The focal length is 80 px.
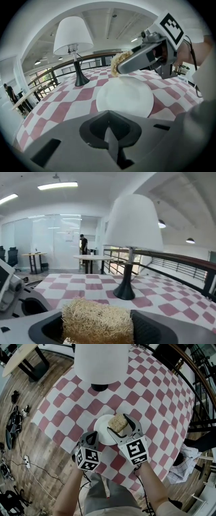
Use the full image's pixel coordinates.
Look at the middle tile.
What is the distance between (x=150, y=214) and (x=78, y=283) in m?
0.41

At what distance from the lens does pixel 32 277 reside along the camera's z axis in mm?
1922

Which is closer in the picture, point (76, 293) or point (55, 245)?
point (76, 293)

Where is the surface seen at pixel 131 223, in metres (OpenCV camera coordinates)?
(0.062, -0.093, 0.200)

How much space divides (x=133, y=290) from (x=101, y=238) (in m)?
3.26

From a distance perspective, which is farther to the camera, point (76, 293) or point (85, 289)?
point (85, 289)

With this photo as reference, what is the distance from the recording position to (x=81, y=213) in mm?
3063

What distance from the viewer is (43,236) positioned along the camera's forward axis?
278.9 centimetres

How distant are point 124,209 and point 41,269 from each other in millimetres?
3769

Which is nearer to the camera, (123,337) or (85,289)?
(123,337)

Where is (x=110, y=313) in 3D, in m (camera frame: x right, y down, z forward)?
(0.003, 0.052, 0.061)

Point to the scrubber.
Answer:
(98,324)

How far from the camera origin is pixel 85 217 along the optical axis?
133.69 inches

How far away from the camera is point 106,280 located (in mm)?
450

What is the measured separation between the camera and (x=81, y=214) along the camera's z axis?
307.1 cm

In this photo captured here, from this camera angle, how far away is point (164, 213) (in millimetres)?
3927

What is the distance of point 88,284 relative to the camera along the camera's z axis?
0.37 m

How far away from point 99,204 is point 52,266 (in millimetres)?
3415
